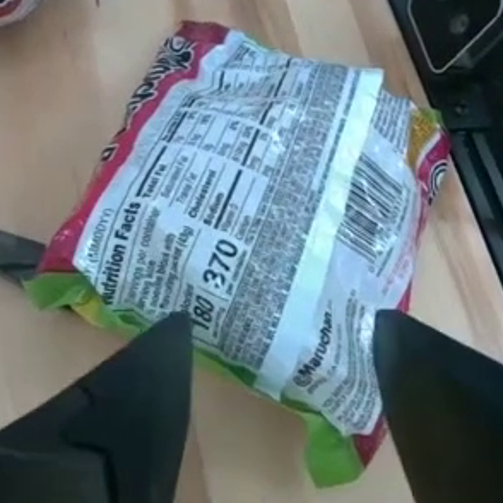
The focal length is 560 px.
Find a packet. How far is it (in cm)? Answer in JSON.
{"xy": [247, 219], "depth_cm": 14.7}
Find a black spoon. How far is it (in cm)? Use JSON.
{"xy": [0, 248], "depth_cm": 17.1}
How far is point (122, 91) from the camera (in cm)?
20.9
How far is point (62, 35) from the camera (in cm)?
21.2
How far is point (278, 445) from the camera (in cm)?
17.0
